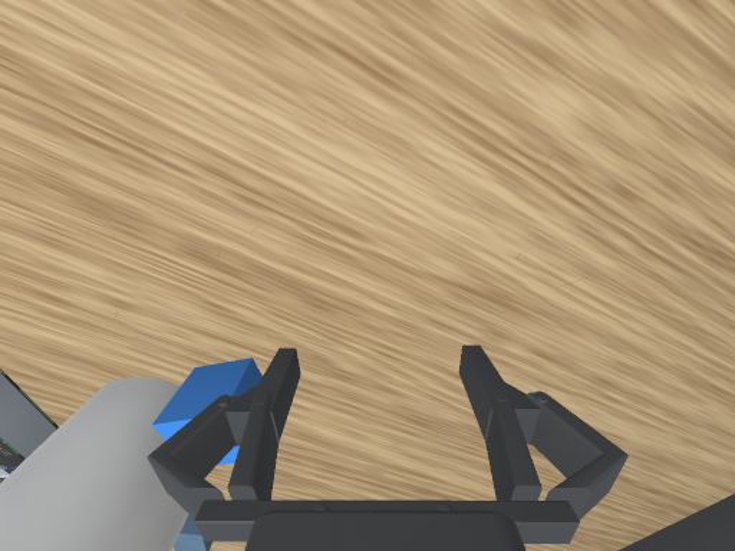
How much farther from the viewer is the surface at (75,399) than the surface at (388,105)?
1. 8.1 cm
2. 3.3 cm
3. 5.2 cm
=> 1
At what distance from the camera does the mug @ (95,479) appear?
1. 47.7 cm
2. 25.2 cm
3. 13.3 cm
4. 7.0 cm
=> 3
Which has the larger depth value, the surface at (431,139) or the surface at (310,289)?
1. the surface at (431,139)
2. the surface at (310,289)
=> 2
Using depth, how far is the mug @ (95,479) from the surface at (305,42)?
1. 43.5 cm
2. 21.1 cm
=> 2
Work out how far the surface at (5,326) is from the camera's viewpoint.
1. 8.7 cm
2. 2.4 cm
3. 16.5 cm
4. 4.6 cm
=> 3
